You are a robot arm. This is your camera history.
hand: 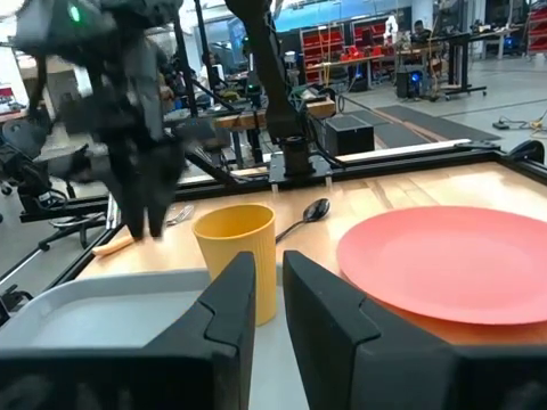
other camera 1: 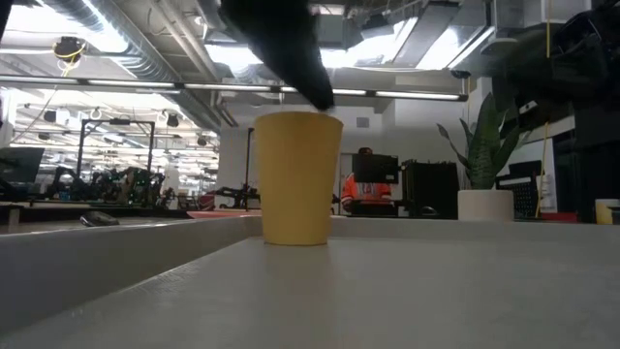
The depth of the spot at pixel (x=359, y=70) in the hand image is 19.4 feet.
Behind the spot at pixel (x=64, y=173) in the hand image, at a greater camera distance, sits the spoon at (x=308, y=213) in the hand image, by 0.9 feet.
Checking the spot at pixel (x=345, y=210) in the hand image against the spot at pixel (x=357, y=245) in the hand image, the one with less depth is the spot at pixel (x=357, y=245) in the hand image.
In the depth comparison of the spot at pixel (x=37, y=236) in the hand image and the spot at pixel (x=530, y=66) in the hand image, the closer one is the spot at pixel (x=37, y=236) in the hand image.
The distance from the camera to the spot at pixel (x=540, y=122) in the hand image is 13.8 feet.
